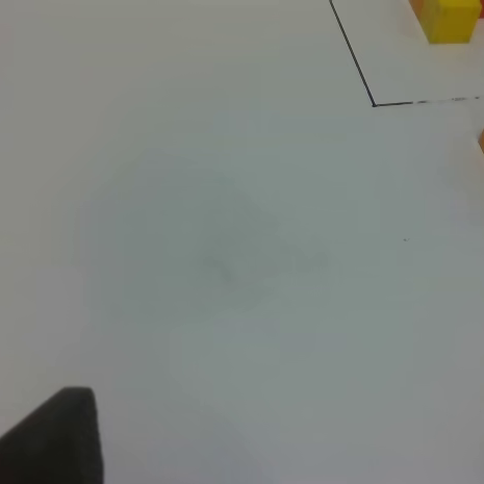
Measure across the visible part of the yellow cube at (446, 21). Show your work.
True size ≈ 5.0 cm
Edges: (421, 21), (476, 21)
Size in pixels = 476 - 421 = 55 px
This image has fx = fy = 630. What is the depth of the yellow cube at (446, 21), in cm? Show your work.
Depth = focal length × true size / size in pixels = 630 × 5.0 / 55 = 57.3 cm
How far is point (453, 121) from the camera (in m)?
0.527
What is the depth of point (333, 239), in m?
0.447
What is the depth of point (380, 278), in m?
0.430
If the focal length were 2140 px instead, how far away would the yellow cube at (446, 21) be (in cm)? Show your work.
Depth = focal length × true size / size in pixels = 2140 × 5.0 / 55 = 194.5 cm
